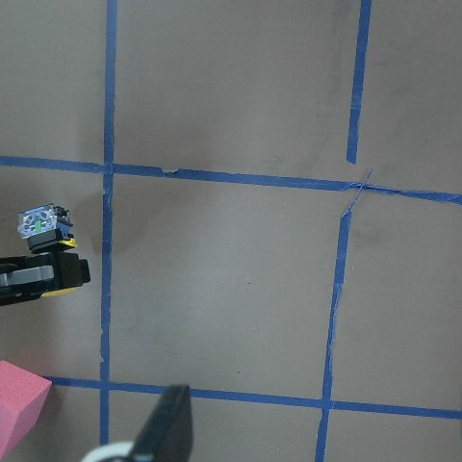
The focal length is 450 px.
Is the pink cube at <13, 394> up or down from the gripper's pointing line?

Down.

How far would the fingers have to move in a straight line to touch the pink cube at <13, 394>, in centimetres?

42.4 centimetres.

